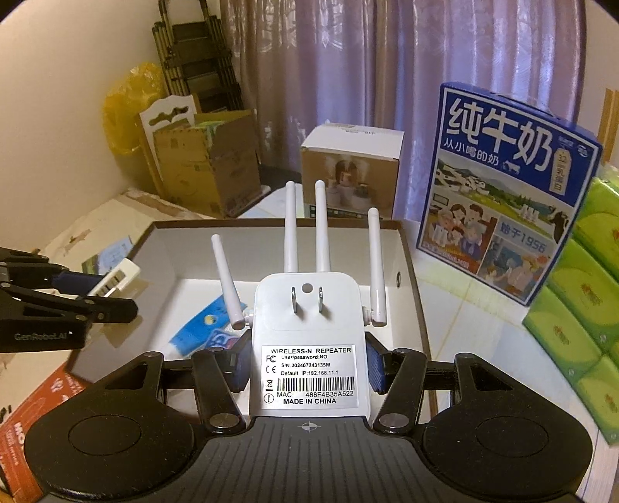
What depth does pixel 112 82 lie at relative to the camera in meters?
1.00

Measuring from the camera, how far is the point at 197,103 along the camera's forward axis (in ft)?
4.12

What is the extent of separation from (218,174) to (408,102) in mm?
863

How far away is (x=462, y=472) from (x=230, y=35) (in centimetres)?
204.4

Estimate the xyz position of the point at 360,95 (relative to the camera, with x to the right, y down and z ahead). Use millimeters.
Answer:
(245, -826, 1204)

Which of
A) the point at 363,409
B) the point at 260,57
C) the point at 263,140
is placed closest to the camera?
the point at 363,409

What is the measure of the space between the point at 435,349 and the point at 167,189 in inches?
52.02

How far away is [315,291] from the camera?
137 mm

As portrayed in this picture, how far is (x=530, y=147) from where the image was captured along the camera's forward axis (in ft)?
0.82

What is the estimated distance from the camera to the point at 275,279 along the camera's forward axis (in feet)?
0.46

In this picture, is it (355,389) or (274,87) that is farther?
(274,87)

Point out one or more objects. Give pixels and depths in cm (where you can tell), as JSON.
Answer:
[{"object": "orange box", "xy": [35, 410]}, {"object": "white wireless repeater", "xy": [307, 310], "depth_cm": 13.2}, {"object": "blue-and-white packet", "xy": [205, 329], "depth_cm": 36.2}, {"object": "tall blue milk carton", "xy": [506, 186], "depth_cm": 30.3}]

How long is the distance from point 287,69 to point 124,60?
909 mm

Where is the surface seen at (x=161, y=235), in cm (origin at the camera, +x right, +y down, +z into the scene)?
(-21.6, -4.7, 38.2)

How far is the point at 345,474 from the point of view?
42 mm

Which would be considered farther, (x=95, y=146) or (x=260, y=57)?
(x=260, y=57)

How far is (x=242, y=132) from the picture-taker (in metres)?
1.06

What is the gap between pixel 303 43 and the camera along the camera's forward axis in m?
1.15
